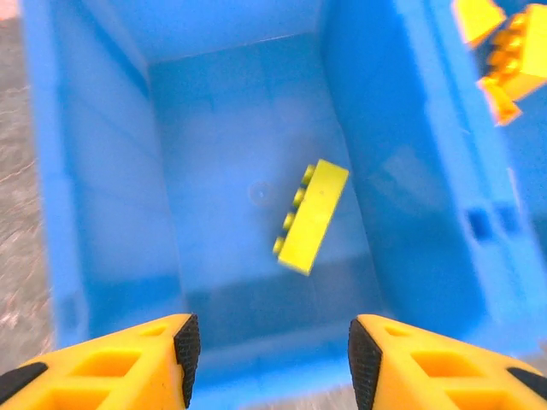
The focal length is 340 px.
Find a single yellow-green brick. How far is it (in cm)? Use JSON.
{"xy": [309, 216], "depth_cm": 19.3}
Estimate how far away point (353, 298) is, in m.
0.21
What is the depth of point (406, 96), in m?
0.14
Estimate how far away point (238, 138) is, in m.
0.23
